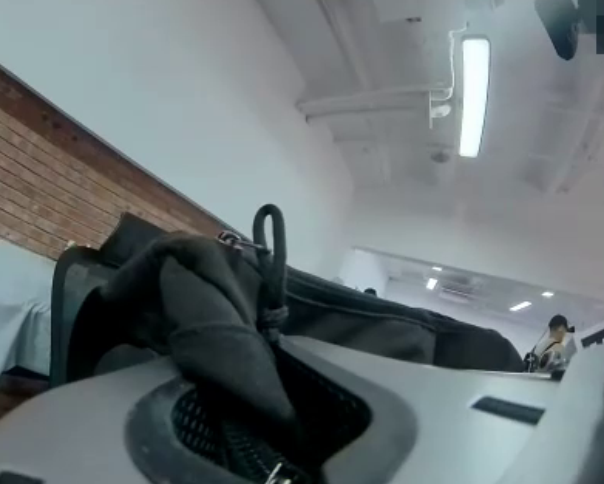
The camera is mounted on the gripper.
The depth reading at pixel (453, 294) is 439 cm.
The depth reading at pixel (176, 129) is 108 cm.
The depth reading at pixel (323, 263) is 309 cm.
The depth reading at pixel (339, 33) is 144 cm.
